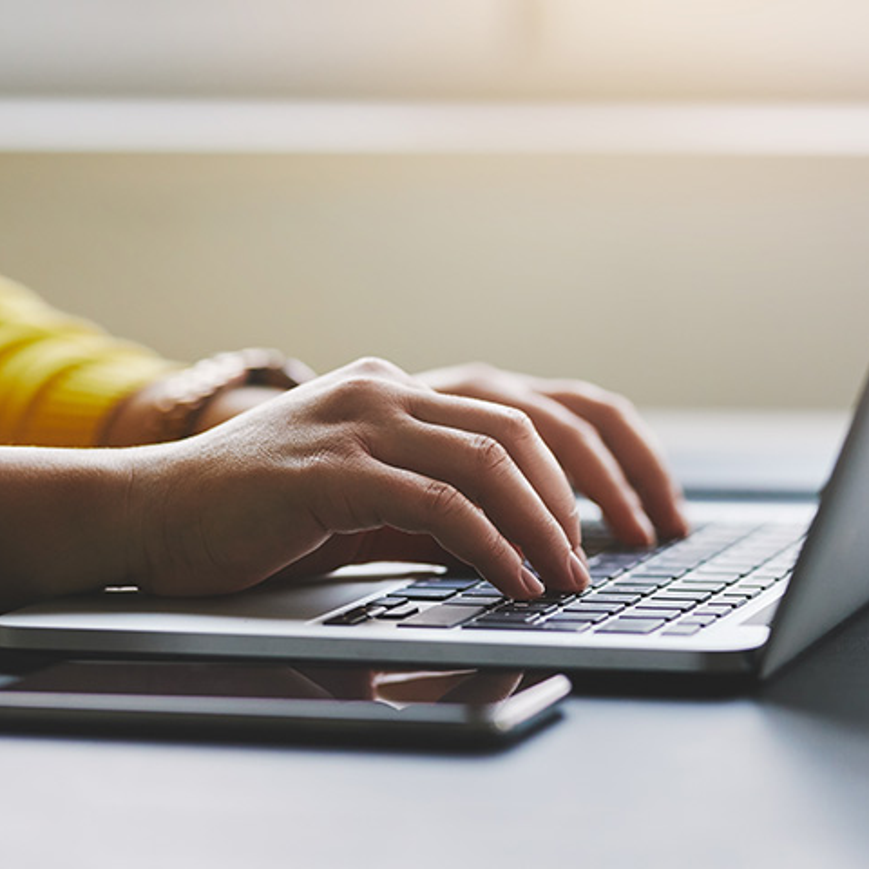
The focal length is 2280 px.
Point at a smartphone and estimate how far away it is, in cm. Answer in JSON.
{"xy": [274, 699], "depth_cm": 49.5}
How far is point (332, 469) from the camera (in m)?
0.57
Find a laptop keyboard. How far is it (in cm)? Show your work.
Position in the image: (611, 592)
Opposite edges: (328, 621), (792, 563)
Size in the image = √((792 - 328)² + (621 - 563)²) = 468 px
Physical size ≈ 12.4 cm
Depth = focal length · physical size / size in the image = 2280 · 12.4 / 468 = 60.4 cm
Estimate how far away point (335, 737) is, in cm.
48.4
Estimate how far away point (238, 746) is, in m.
0.48
